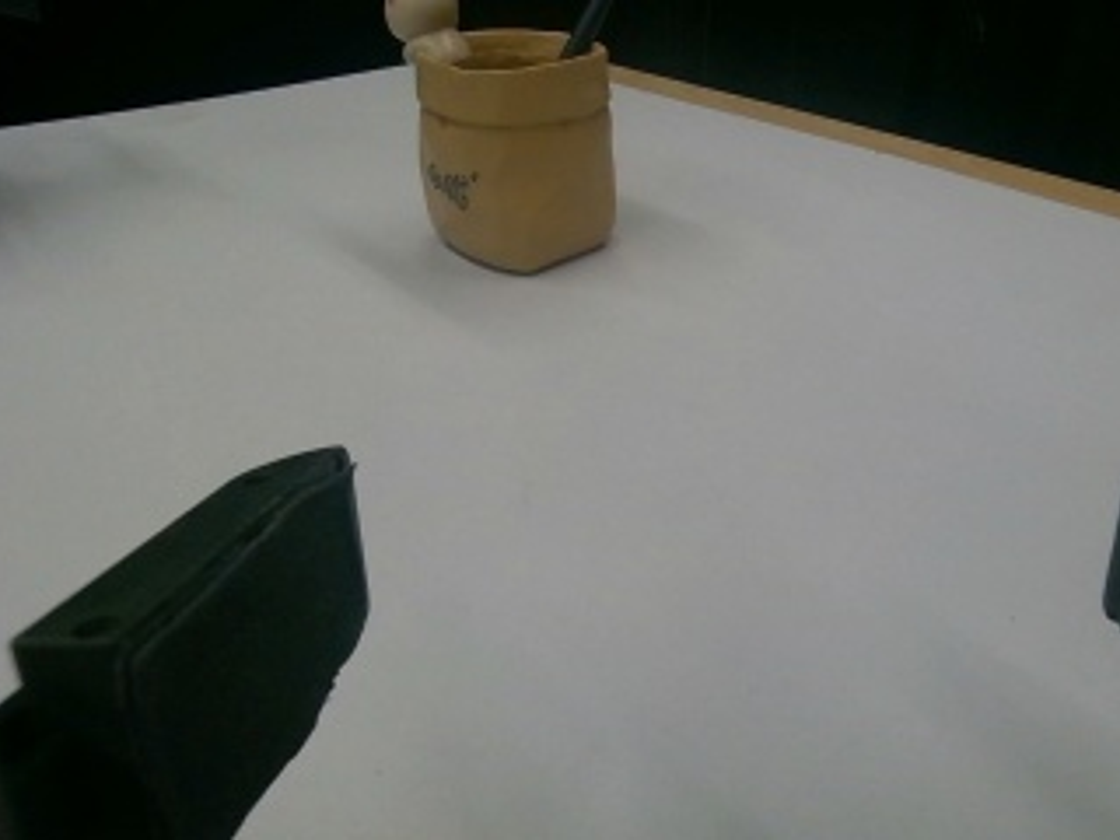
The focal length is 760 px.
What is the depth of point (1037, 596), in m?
0.175
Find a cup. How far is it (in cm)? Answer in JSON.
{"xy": [519, 120], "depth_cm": 27.2}
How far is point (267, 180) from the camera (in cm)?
40.1
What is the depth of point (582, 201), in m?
0.301
